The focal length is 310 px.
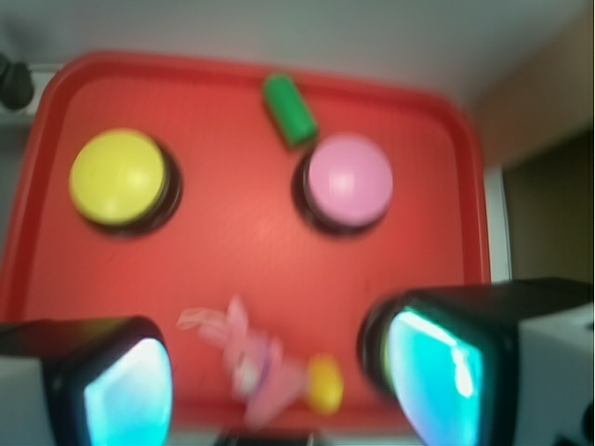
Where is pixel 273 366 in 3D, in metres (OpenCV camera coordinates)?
(-0.007, 0.105, 0.230)

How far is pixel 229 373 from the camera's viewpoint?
23.4 cm

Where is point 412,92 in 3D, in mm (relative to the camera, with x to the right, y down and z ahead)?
(124, -129, 286)

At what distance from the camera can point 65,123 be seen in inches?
10.10

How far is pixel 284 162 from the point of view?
0.274m

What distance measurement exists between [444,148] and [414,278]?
134 millimetres

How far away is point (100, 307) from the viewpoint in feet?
0.764

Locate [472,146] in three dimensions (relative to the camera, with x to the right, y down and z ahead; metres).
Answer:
(0.181, -0.077, 0.283)

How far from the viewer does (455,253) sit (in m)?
0.277

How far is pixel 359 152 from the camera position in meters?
0.242

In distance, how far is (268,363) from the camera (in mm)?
230

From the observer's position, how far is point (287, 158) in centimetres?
27.5

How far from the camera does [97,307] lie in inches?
9.16
